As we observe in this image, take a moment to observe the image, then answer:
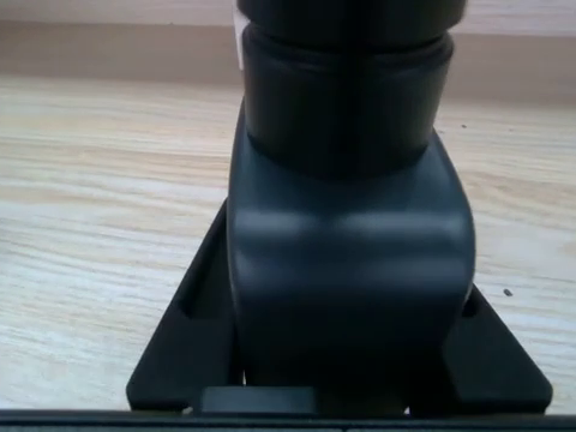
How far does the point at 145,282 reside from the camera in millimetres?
166

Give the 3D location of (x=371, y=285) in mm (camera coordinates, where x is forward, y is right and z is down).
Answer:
(59, 13, 10)

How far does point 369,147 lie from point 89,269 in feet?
0.51

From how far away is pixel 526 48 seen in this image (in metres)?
0.31

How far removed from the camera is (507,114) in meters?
0.24

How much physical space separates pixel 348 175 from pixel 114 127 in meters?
0.24

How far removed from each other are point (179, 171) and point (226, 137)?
3.9 cm

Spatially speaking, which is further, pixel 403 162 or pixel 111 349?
pixel 111 349

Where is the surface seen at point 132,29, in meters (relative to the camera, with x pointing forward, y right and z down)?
(0.391, -0.156, -0.188)

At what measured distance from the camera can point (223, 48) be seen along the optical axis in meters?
0.34

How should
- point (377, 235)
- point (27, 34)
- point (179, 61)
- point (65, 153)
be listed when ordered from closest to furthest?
1. point (377, 235)
2. point (65, 153)
3. point (179, 61)
4. point (27, 34)

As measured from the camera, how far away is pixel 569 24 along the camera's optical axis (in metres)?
0.32

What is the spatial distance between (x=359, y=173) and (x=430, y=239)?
0.59 inches

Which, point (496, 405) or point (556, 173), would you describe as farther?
point (556, 173)

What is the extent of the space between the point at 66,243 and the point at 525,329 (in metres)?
0.20

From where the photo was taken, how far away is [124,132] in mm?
253

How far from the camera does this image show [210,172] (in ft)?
0.71

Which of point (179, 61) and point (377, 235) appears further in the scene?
point (179, 61)

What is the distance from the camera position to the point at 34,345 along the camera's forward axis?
5.83 inches

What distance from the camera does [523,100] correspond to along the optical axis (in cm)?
25.3

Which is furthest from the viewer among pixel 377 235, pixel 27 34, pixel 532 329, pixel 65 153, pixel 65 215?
pixel 27 34

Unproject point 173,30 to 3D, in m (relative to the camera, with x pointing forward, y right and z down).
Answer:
(0.382, -0.112, -0.182)

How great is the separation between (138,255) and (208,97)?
14.4 cm
